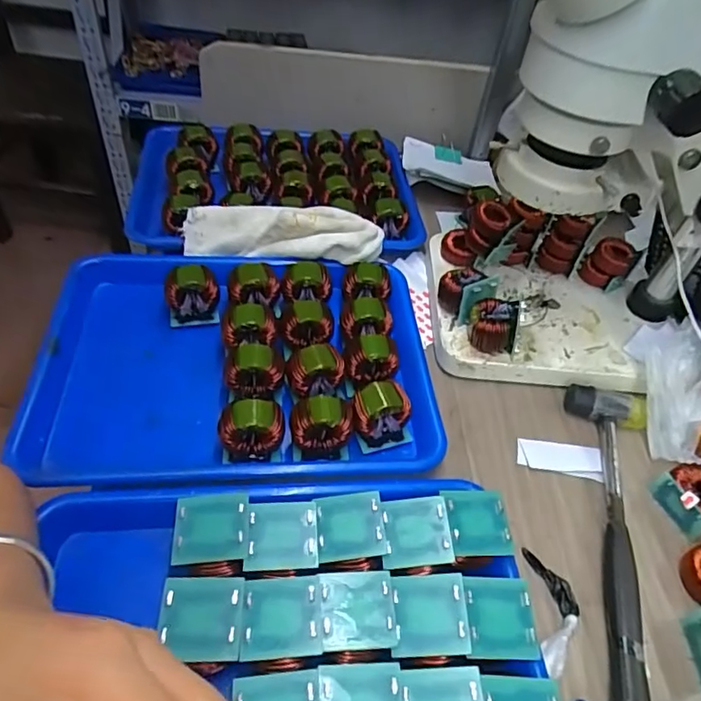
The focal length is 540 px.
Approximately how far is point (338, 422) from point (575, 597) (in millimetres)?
210

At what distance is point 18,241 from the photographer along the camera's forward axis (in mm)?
1899

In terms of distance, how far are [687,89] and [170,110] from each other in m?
1.384

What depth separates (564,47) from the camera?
359 mm

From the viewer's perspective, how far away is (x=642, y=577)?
1.305ft

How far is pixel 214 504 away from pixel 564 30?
15.22 inches

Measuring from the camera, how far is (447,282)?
1.744 ft

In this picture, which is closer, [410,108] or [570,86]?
[570,86]

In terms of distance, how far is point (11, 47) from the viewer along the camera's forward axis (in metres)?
1.830

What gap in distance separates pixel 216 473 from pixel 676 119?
1.258ft

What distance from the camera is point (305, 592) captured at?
329 millimetres

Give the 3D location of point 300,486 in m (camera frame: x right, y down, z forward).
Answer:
(-0.036, 0.100, 0.395)

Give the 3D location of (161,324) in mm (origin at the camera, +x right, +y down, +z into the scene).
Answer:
(-184, -26, 527)

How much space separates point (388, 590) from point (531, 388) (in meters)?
0.267

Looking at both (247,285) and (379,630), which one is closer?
(379,630)

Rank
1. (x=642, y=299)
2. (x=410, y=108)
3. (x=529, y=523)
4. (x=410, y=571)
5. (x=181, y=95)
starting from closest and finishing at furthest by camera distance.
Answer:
(x=410, y=571)
(x=529, y=523)
(x=642, y=299)
(x=410, y=108)
(x=181, y=95)

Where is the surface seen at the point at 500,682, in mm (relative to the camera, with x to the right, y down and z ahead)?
(85, 188, 305)

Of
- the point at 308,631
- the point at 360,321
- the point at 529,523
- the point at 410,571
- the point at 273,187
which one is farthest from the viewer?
the point at 273,187

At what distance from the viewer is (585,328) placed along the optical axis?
549 millimetres

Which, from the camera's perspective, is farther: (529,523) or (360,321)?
(360,321)

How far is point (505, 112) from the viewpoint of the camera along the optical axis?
0.733 metres

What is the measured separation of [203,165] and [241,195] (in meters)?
0.101

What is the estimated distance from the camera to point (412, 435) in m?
0.459
